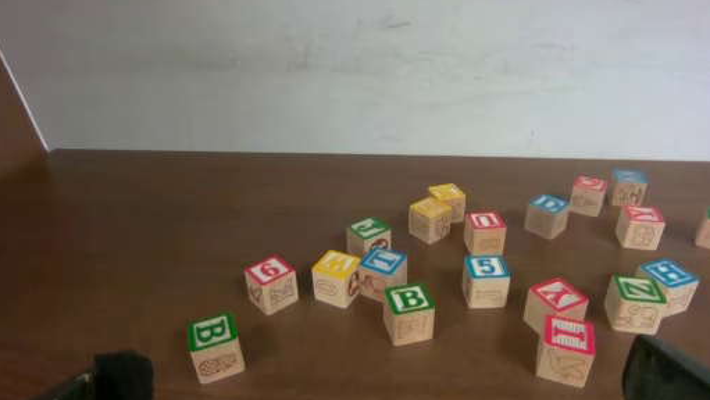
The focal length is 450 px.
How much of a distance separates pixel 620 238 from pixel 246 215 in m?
0.38

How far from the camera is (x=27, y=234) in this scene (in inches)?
19.01

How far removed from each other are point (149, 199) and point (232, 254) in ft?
0.56

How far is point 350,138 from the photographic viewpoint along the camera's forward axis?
624 millimetres

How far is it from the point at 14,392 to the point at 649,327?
0.44 meters

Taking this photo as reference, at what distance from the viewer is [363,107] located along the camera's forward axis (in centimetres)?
60.0

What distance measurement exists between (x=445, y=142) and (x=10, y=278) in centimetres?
49.7

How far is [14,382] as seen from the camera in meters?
0.31

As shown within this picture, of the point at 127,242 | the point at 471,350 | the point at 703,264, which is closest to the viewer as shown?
the point at 471,350

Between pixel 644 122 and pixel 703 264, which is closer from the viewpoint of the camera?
pixel 703 264

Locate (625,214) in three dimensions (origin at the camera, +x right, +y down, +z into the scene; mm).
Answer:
(255, 14, 411)

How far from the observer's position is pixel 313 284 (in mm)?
362

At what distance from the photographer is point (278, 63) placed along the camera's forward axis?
1.921ft

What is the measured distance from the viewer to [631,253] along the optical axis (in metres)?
0.41

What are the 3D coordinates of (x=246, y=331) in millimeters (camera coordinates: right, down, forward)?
(-82, 99, 342)

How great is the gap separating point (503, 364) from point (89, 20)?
62.7 centimetres

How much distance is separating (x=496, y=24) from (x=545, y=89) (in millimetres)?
103

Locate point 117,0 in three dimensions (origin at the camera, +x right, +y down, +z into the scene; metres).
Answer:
(-0.294, -0.247, 0.574)

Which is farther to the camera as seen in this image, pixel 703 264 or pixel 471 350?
pixel 703 264

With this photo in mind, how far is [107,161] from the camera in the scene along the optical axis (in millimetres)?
647

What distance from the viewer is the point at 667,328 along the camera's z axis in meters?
0.32

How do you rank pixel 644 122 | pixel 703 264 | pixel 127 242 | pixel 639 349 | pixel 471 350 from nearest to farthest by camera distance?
pixel 639 349
pixel 471 350
pixel 703 264
pixel 127 242
pixel 644 122

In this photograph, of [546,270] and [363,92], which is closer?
[546,270]
